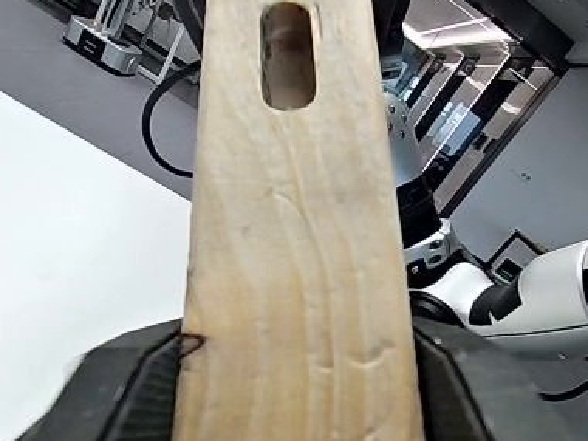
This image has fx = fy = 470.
Quick check: how far is the point at <23, 271> from the point at <56, 341>?
A: 32.0 centimeters
B: 7.4 centimeters
C: 66.8 centimeters
D: 15.4 centimeters
=> B
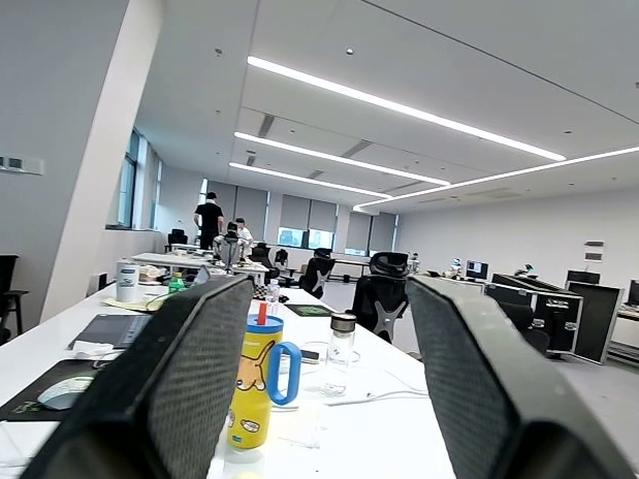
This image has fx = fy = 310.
Quick check: how far is the point at <7, 415> from the point at <420, 428>?
A: 155.9 centimeters
B: 73.6 centimeters
=> B
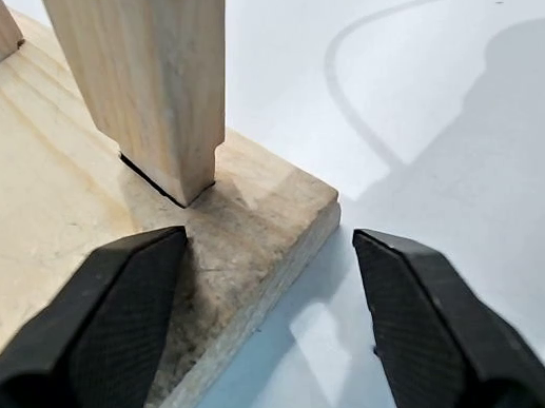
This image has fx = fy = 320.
Quick check: how far is the point at <327, 382> from the point at <448, 297>?
A: 23.4 centimeters
B: 5.3 centimeters
C: 11.1 centimeters
=> B
